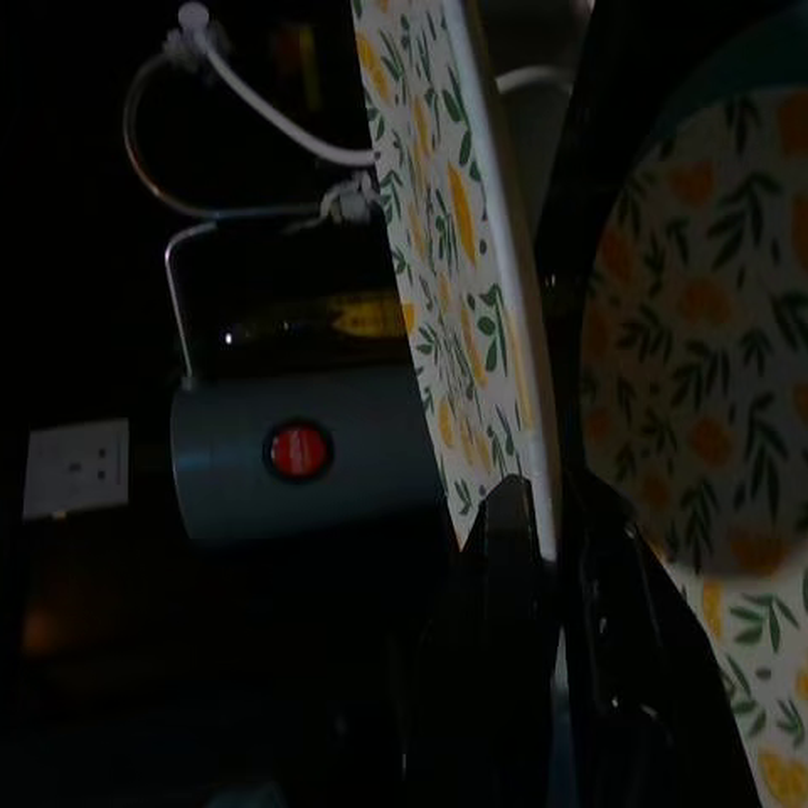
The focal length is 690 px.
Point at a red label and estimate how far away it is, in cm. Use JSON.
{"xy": [298, 446], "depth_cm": 46.6}
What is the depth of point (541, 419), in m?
0.084
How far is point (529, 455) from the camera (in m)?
0.087
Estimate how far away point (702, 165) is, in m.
0.167
